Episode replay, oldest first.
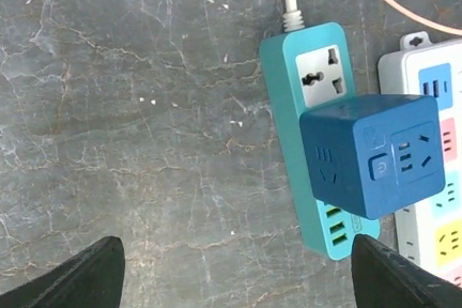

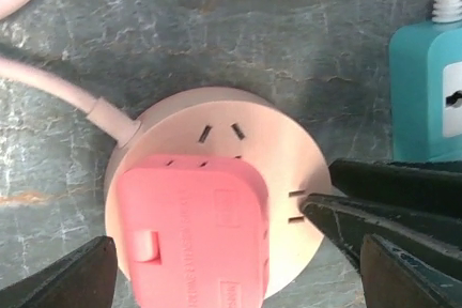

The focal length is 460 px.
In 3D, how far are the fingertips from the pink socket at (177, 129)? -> 5.7 cm
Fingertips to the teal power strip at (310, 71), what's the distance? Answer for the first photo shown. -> 17.8 cm
